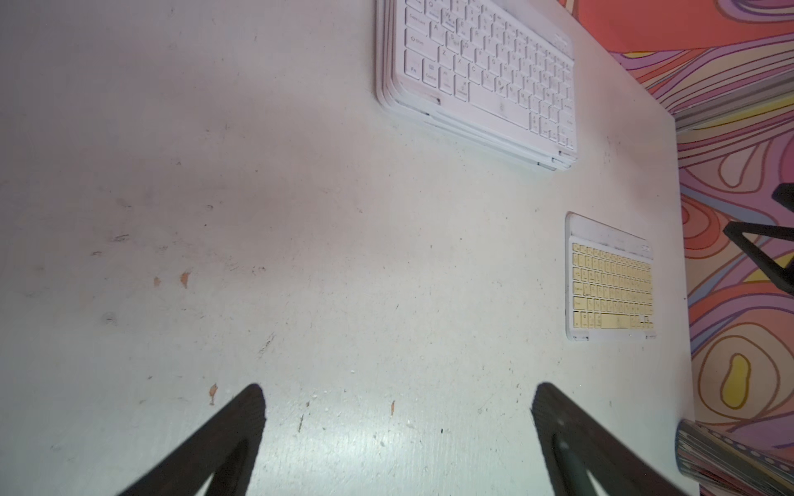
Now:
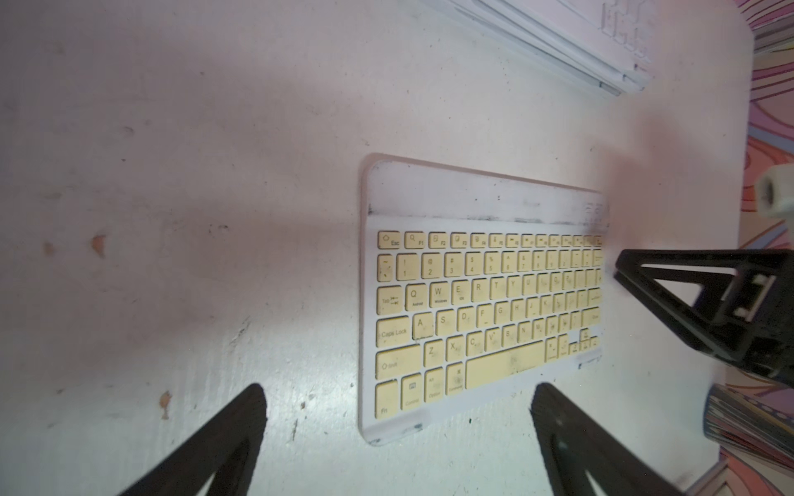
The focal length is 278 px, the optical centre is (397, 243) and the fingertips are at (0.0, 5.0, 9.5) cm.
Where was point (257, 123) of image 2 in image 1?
[288, 200]
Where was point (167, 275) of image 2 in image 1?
[223, 300]
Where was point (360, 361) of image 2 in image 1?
[352, 371]
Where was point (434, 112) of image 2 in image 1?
[409, 188]
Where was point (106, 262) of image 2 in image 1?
[187, 290]
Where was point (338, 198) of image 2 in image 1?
[339, 248]
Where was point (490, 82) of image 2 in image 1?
[450, 166]
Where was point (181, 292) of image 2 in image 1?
[231, 312]
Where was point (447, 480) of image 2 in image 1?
[422, 484]
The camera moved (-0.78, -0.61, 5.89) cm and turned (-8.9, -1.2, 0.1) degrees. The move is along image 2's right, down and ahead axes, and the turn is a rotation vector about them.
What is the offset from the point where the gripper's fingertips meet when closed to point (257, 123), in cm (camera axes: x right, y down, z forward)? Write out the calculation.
Same point in image 1: (288, 200)
Lens distortion: small
Corrected for the turn = (288, 200) rotated by (8.9, 1.2, -0.1) degrees = (291, 155)
Parallax in x = 291 - 257 = 34 px
Pixels from centre = 291 - 397 = -106 px
Depth = (focal length * move right - pixels from centre * move ahead) / parallax = (278 * (-0.78) - (-106) * 5.89) / 34 = (-216.84 - (-624.34)) / 34 = 407.5 / 34 = 12.0 cm
Right of the camera ≈ -6.1 cm
Down from the camera ≈ -4.9 cm
From the fingertips = (right, down, depth) - fingertips = (-6.1, -4.9, 12.0) - (0.0, 5.0, 9.5) = (-6.1, -9.9, 2.5) cm
Is that point where the fingertips would close? no
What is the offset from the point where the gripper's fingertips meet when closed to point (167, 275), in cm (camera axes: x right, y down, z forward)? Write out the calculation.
Same point in image 1: (223, 300)
Lens distortion: small
Corrected for the turn = (223, 300) rotated by (8.9, 1.2, -0.1) degrees = (234, 256)
Parallax in x = 234 - 167 = 67 px
Pixels from centre = 234 - 397 = -163 px
Depth = (focal length * move right - pixels from centre * move ahead) / parallax = (278 * (-0.78) - (-163) * 5.89) / 67 = (-216.84 - (-960.07)) / 67 = 743.23 / 67 = 11.1 cm
Right of the camera = (x - centre x) * depth / focal length = (167 - 397) * 11.1 / 278 = -9.2 cm
Down from the camera = (y - centre y) * depth / focal length = (275 - 243) * 11.1 / 278 = 1.3 cm
From the fingertips = (right, down, depth) - fingertips = (-9.2, 1.3, 11.1) - (0.0, 5.0, 9.5) = (-9.2, -3.7, 1.6) cm
Is that point where the fingertips would close? no
